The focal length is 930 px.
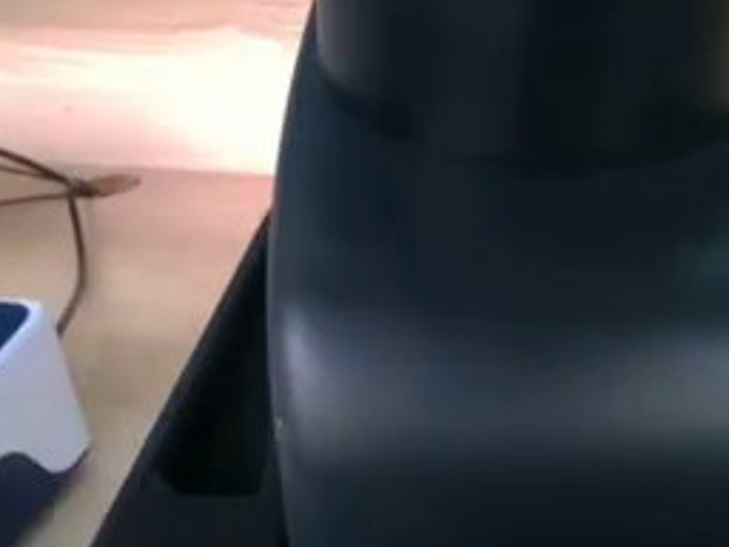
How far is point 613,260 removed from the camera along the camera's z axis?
0.195 ft

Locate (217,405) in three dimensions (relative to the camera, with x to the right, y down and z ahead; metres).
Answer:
(-0.013, 0.012, 0.089)

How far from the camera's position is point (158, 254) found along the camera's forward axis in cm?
56.5

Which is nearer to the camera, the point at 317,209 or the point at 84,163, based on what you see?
the point at 317,209

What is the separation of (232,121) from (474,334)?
0.621 meters

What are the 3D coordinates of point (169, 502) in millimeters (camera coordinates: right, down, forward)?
(-16, 19, 80)

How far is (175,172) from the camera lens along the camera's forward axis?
69.3 cm

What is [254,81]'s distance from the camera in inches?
25.28

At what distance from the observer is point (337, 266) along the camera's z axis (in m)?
0.061

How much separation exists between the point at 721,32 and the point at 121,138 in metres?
0.676

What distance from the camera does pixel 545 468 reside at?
6.0cm

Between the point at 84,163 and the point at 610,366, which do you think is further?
the point at 84,163

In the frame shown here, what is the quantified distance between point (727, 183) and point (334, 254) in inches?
1.07

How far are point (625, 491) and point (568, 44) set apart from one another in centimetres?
2.9

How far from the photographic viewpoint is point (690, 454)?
59mm

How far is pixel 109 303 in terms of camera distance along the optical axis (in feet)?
1.678

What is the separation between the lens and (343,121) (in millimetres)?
69

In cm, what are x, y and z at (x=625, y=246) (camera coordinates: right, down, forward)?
(1.7, -0.2, 6.0)

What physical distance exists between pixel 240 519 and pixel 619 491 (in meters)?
0.033
